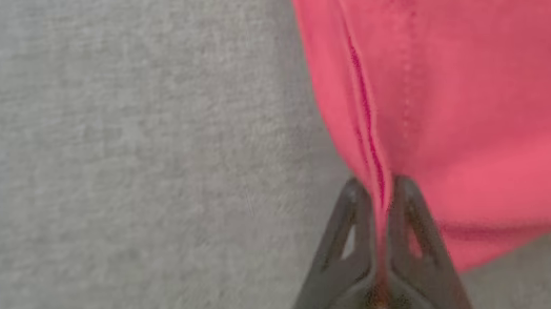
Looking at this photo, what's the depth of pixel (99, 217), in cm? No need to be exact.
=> Pixel (99, 217) is at a depth of 13cm.
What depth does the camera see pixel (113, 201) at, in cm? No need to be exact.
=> Pixel (113, 201) is at a depth of 14cm.
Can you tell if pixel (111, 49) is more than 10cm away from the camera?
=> yep
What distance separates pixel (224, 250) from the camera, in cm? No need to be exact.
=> In this image, the depth of pixel (224, 250) is roughly 13cm.
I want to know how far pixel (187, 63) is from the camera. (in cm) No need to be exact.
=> The camera is separated from pixel (187, 63) by 14cm.
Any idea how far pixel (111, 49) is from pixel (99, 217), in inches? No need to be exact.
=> A string stretched from pixel (111, 49) to pixel (99, 217) would measure 2in.
